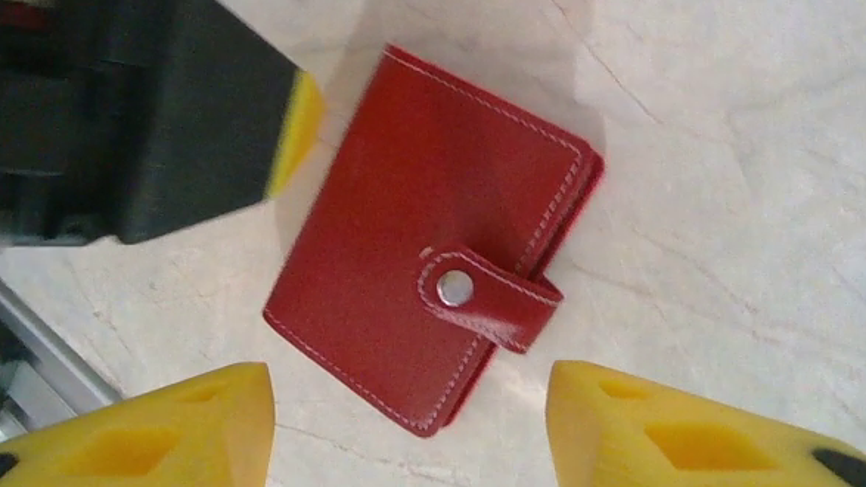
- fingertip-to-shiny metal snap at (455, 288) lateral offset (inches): right: 0.5
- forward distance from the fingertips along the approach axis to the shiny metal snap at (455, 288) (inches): 2.5
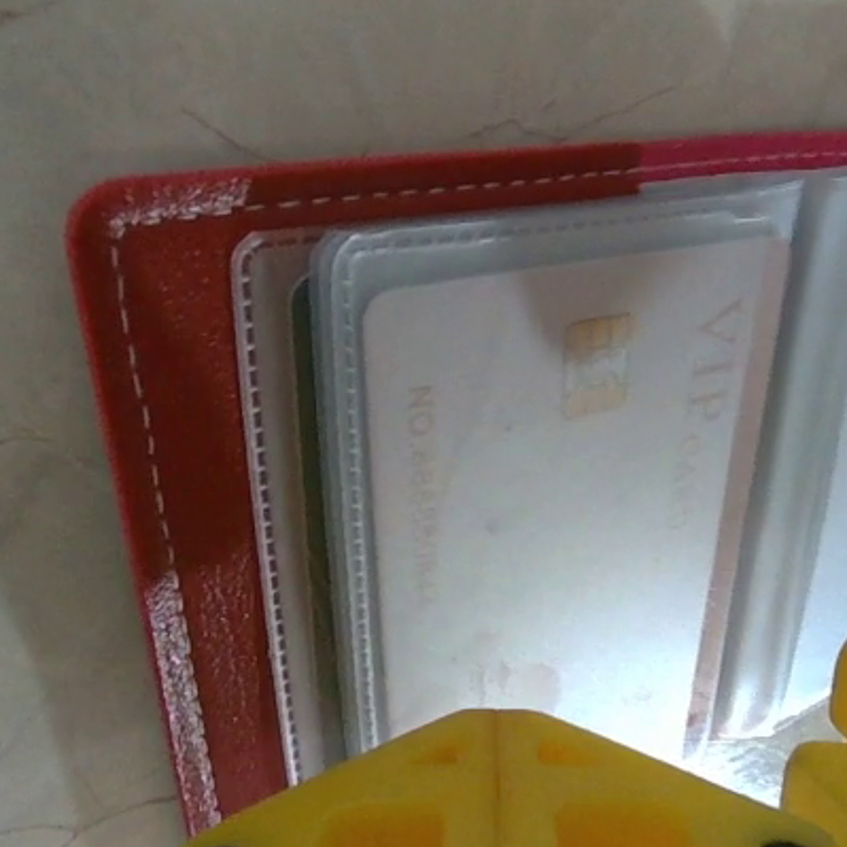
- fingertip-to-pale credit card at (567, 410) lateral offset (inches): right: 0.3
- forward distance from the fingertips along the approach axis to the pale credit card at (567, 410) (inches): 0.7
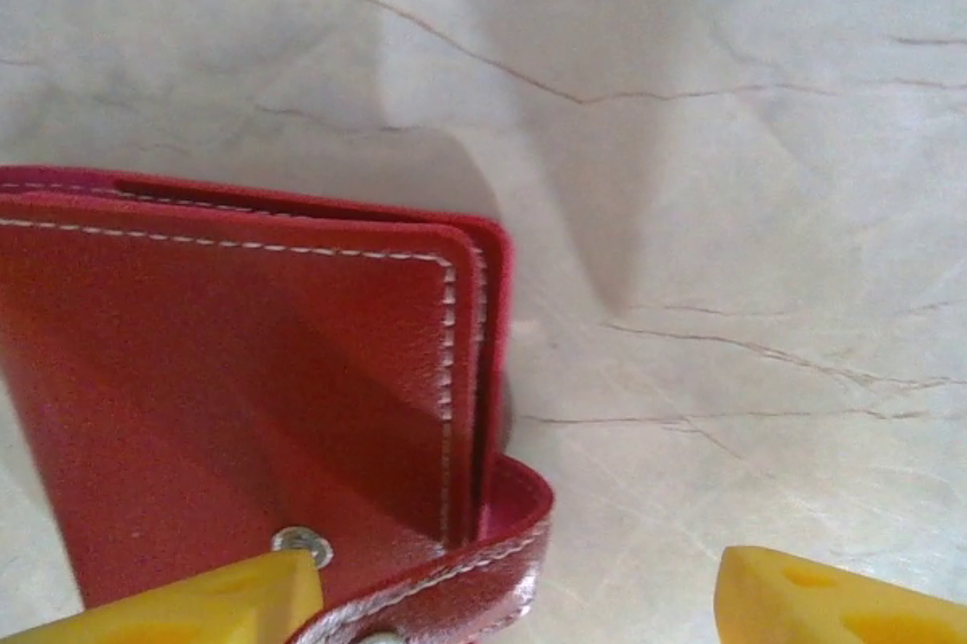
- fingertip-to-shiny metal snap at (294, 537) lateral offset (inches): left: 1.4
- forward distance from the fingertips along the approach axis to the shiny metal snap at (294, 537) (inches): 0.3
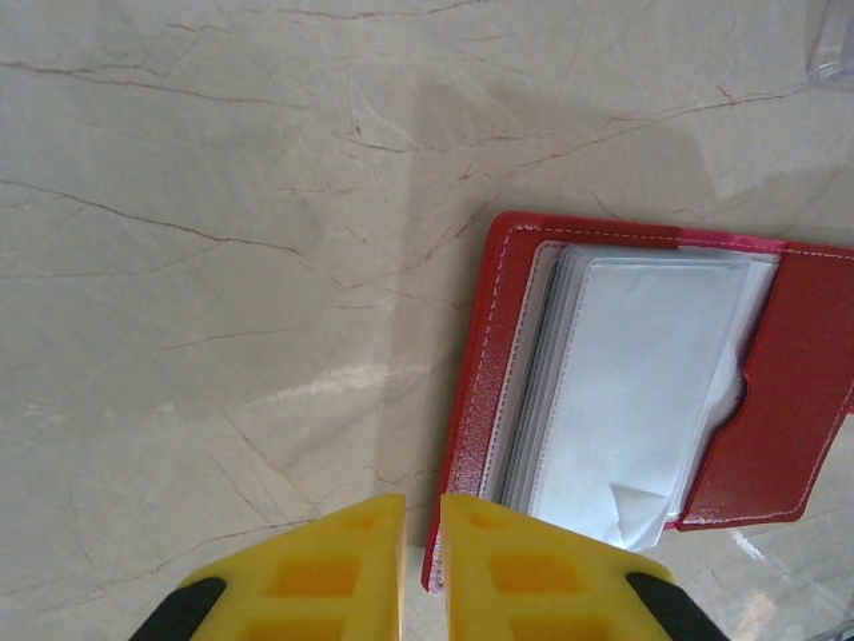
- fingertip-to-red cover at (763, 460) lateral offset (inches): right: 4.7
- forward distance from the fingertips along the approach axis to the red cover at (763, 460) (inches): 2.9
